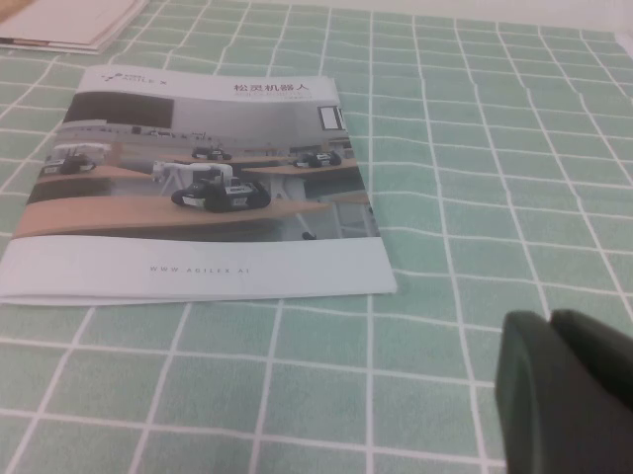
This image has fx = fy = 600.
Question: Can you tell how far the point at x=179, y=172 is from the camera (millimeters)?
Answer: 402 mm

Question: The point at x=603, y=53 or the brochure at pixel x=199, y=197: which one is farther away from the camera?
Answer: the point at x=603, y=53

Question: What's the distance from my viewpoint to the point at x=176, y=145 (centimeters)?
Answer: 42.8 cm

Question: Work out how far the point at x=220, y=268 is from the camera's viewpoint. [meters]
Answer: 0.332 m

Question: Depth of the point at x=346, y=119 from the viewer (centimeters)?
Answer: 48.1 cm

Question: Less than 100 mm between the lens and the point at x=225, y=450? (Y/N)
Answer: N

